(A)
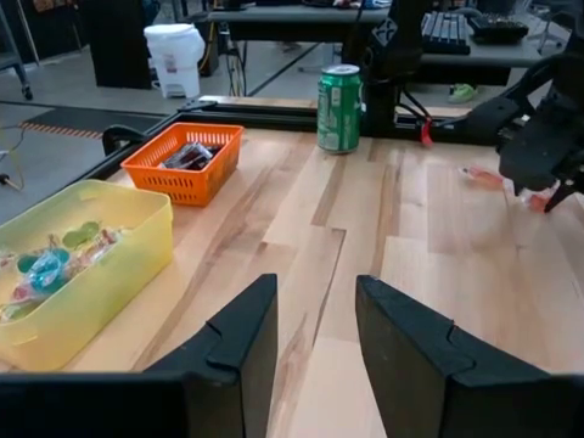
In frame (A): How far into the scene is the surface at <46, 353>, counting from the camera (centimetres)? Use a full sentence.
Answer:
The camera sees the surface at <46, 353> at a depth of 28.5 cm.
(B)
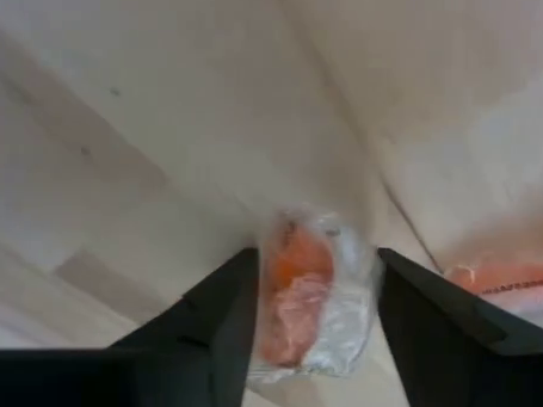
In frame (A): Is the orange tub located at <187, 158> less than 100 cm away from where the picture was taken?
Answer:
yes
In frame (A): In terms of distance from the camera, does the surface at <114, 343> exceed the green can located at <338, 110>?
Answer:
no
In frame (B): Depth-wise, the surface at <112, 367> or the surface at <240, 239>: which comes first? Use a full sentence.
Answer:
For the surface at <112, 367> versus the surface at <240, 239>, closer to the camera is the surface at <112, 367>.
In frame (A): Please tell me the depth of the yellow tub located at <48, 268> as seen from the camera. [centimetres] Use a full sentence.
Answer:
Looking through the camera, the yellow tub located at <48, 268> is about 34.3 cm away.
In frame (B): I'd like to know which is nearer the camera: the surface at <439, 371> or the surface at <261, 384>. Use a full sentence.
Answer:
Of the surface at <439, 371> and the surface at <261, 384>, the shallower in depth is the surface at <439, 371>.
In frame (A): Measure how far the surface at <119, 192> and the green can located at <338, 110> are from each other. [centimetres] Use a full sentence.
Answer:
Between the surface at <119, 192> and the green can located at <338, 110>, the distance is 32.6 cm.
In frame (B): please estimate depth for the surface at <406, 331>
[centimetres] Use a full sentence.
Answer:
The surface at <406, 331> appears at a camera distance of 8.5 cm.
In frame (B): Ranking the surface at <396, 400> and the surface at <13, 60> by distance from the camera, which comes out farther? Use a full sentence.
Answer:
Between the surface at <13, 60> and the surface at <396, 400>, the one that lies farther from the camera is the surface at <396, 400>.
